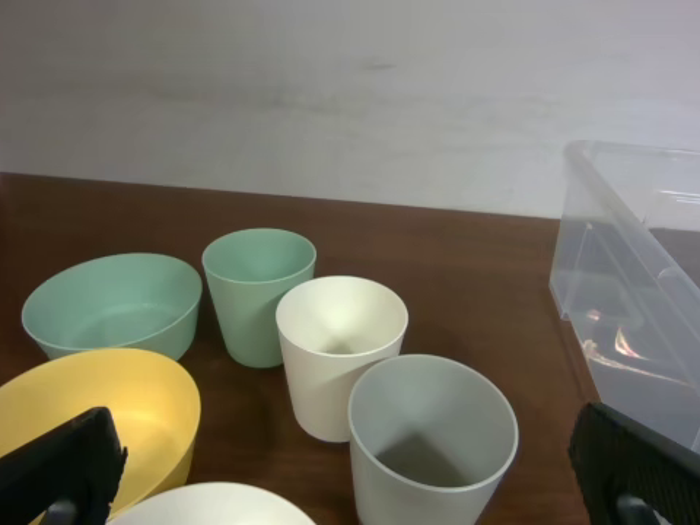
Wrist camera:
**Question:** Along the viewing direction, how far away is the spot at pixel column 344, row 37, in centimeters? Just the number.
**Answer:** 53.5

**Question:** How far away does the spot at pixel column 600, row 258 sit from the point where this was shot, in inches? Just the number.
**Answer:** 12.9

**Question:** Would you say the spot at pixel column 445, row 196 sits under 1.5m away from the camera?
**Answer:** Yes.

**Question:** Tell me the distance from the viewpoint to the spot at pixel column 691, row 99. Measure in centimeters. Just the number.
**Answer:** 52.4

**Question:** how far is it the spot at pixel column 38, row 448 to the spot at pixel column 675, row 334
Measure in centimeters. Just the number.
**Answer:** 23.9

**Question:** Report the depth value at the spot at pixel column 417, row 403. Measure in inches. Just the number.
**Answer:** 10.1

